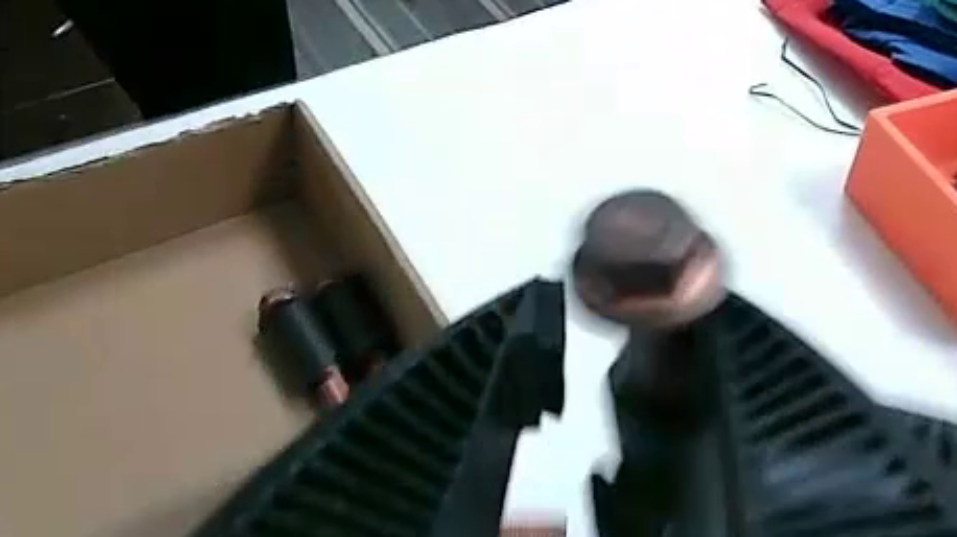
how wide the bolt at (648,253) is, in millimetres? 20 mm
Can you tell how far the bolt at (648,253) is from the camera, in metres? 0.120 m
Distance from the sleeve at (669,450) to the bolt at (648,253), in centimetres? 3.5 cm
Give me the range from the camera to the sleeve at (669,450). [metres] 0.137 m
